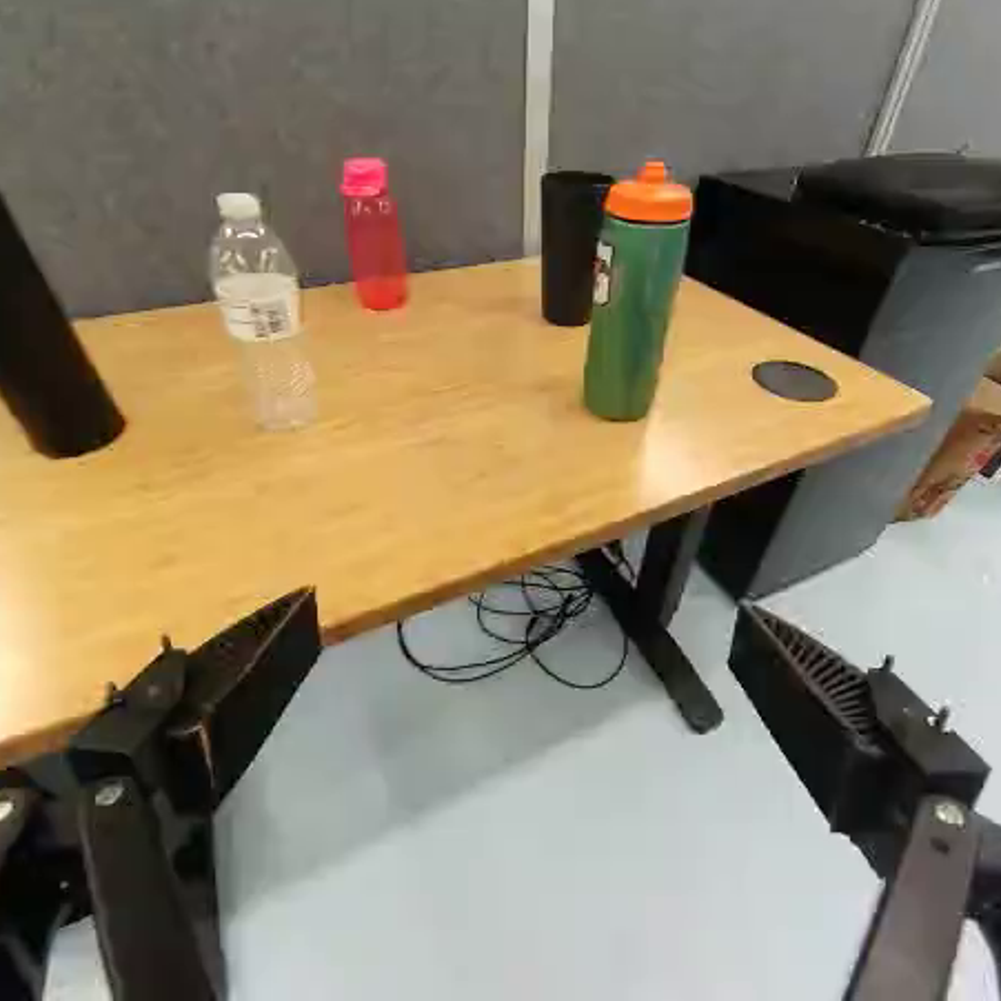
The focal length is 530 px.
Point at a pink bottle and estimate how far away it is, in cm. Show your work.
Location: (376, 243)
Edges: (346, 237), (399, 230)
Apparent size = sqrt((399 - 346)^2 + (237 - 230)^2) = 53 px
True size: about 6.7 cm
Distance from the camera = focal length * true size / apparent size = 530 * 6.7 / 53 = 67.0 cm
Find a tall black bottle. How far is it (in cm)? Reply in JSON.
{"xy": [7, 302], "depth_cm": 37.8}
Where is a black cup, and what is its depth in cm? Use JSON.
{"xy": [573, 247], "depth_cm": 63.4}
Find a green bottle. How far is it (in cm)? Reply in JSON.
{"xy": [631, 311], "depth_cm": 46.3}
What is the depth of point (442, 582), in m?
0.375
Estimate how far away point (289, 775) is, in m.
0.894
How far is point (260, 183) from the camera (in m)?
0.702
